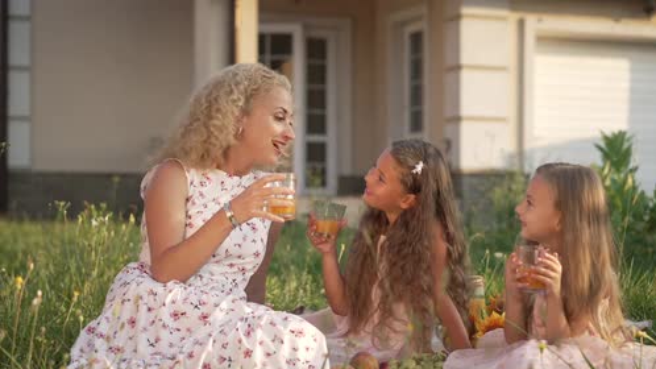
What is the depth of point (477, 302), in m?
4.879
